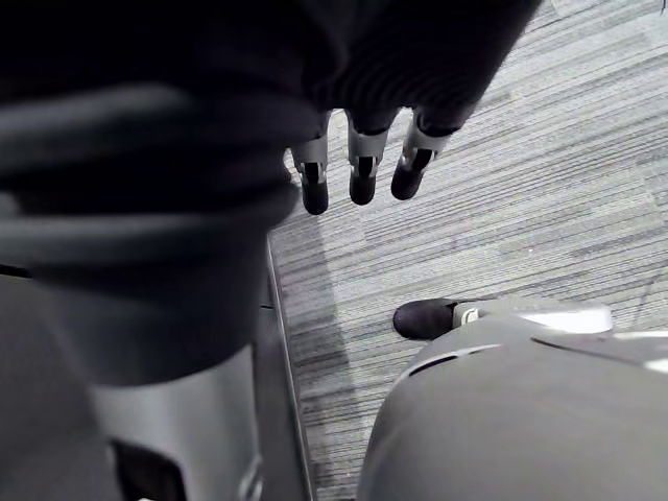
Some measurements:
Input: How far is the spot at (x=627, y=123) from where the picture was taken? Roughly is fine.
Output: 55cm
Input: Work out how far the spot at (x=484, y=440) is from the spot at (x=627, y=123). Roughly is fine.
Output: 72cm
Input: From the camera's point of view, how much farther is the spot at (x=484, y=440) than the spot at (x=553, y=486)? Roughly is fine.
Output: 2cm
